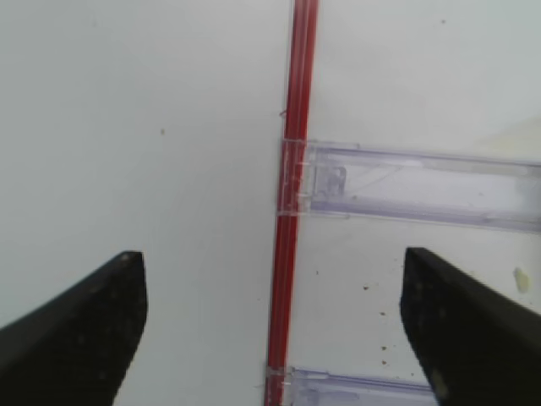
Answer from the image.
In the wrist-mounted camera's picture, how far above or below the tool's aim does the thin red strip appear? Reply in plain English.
Jog 0.073 m up.
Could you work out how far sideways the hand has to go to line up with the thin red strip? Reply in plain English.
My estimate is 0.015 m to the right.
